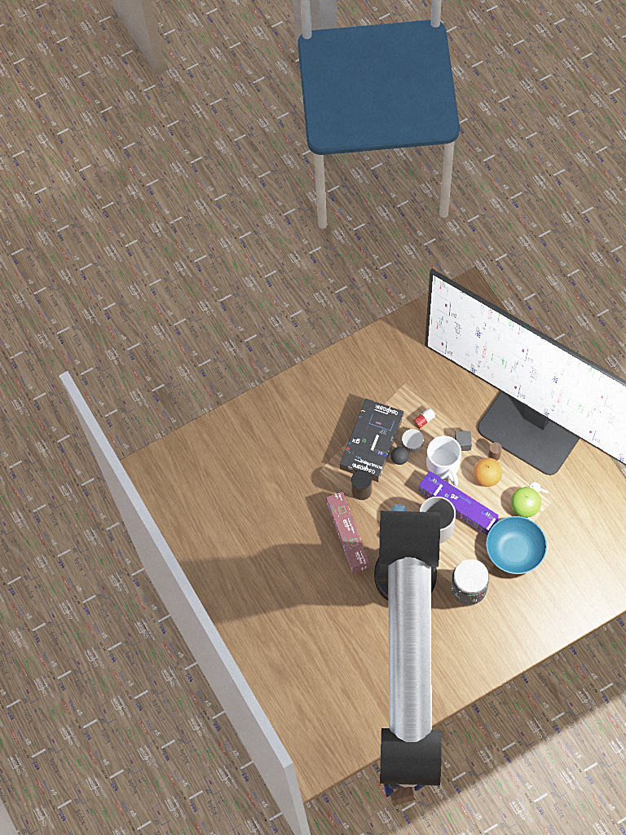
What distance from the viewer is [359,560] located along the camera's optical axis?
3673 mm

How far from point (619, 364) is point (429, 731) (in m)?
1.933

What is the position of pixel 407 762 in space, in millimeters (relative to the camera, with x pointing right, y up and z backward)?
(183, -671, -3120)

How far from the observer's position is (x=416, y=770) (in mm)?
3120

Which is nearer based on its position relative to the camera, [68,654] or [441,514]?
[441,514]

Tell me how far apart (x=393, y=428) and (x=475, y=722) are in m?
1.033

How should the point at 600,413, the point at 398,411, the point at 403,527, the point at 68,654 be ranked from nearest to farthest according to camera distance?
the point at 403,527
the point at 600,413
the point at 398,411
the point at 68,654

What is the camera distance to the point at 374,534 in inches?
147.17

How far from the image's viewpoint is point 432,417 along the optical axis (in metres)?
3.827

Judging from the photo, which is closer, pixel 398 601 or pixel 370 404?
pixel 398 601

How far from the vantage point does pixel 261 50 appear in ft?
17.274

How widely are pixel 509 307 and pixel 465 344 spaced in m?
1.256

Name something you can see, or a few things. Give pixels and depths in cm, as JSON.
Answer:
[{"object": "cap", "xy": [412, 440], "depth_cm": 379.9}, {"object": "battery", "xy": [424, 418], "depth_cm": 381.9}]

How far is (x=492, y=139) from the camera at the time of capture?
16.740 feet

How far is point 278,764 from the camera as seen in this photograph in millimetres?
3134

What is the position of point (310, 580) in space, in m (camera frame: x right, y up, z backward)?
(-0.007, -0.376, -3.701)

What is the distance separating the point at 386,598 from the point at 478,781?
0.917m

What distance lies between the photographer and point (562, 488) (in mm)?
3767
